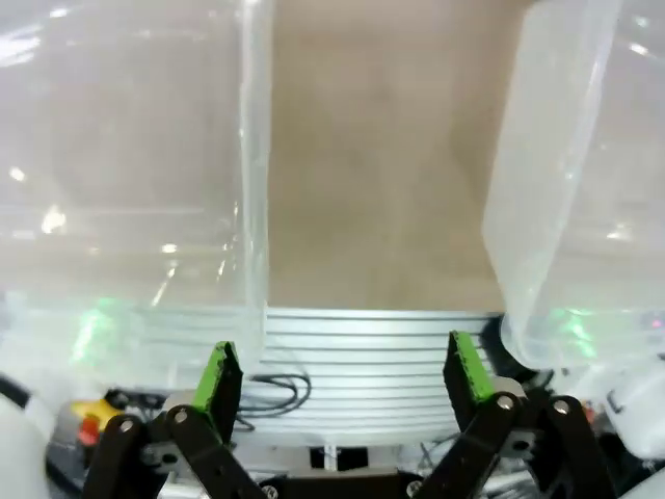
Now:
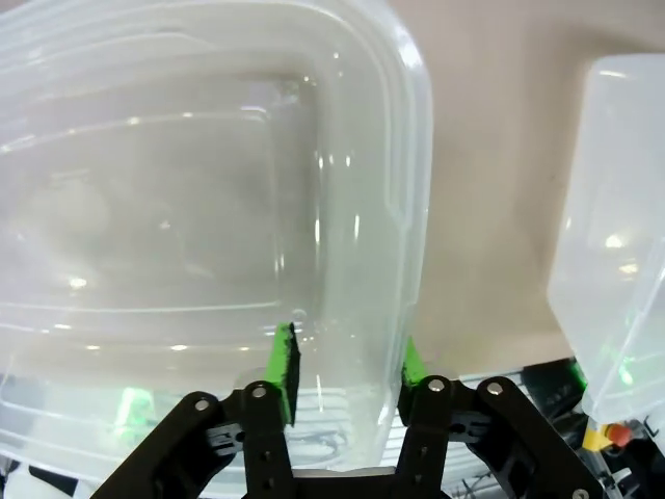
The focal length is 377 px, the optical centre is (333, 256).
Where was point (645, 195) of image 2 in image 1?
[599, 150]
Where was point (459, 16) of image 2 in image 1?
out of view
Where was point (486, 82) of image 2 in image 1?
[417, 11]
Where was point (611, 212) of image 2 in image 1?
[558, 159]
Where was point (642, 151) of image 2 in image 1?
[596, 102]
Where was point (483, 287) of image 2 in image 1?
[413, 216]
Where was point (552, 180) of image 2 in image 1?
[488, 114]
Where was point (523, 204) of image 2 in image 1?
[455, 134]
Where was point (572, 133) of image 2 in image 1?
[511, 70]
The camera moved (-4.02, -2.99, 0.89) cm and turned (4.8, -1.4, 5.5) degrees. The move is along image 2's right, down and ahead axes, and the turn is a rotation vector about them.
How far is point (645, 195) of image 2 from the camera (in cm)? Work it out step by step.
Same point in image 1: (599, 150)
Lens distortion: too large to triangulate
Estimated depth ≈ 19.7 cm
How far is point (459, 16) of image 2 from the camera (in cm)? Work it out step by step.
Same point in image 1: out of view, so can't triangulate
Estimated depth ≈ 14.5 cm
